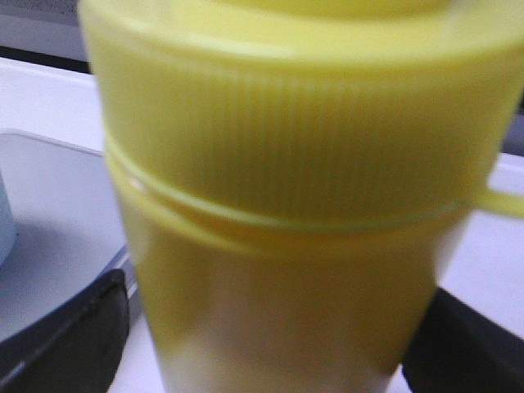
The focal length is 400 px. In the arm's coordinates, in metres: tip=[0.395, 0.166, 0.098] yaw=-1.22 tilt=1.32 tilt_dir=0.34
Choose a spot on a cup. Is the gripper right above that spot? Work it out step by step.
Cup: pixel (303, 149)
Going straight down, the gripper lands at: (269, 297)
Gap right in the image ≈ 0.010 m
Gap up in the image ≈ 0.033 m
Image right, in the arm's axes = (cos(yaw), sin(yaw)) = (cos(-1.22), sin(-1.22)) = (0.344, -0.939)
Image up, in the arm's axes = (-sin(yaw), cos(yaw)) = (0.939, 0.344)
Move = gap right · image right + gap up · image up = 0.010 · (0.344, -0.939) + 0.033 · (0.939, 0.344) = (0.034, 0.002) m
New position = tip + move = (0.395, 0.166) + (0.034, 0.002) = (0.429, 0.168) m
Distance to move = √(0.034² + 0.002²) = 0.034 m
Lined up (within 0.02 m)? 0.034 ≥ 0.02, so no
